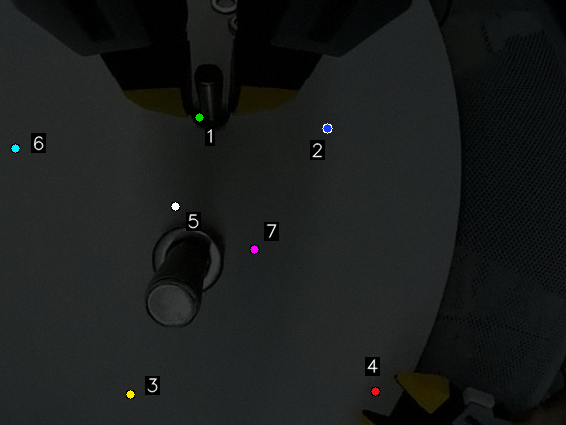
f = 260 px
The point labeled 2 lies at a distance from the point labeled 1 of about 0.075 metres.
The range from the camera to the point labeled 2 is 0.151 metres.
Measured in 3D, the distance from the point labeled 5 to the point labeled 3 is 0.152 metres.
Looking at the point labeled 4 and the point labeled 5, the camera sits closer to the point labeled 5.
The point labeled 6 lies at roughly 0.100 metres from the camera.
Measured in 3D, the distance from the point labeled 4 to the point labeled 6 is 0.355 metres.
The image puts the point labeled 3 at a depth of 0.137 metres.
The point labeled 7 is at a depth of 0.147 metres.
